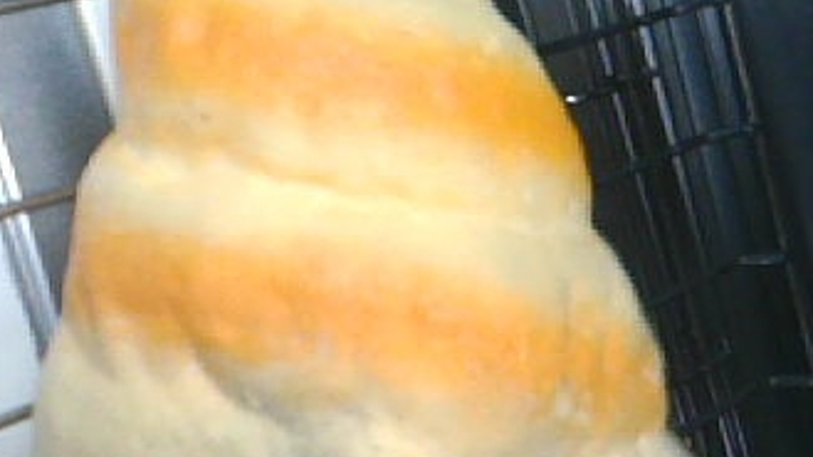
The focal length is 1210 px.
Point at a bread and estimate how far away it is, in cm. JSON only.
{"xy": [332, 198], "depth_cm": 11.8}
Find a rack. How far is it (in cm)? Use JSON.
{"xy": [675, 75], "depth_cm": 28.8}
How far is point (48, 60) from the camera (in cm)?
18.1
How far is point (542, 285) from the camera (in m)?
0.12
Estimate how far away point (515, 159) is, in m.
0.13
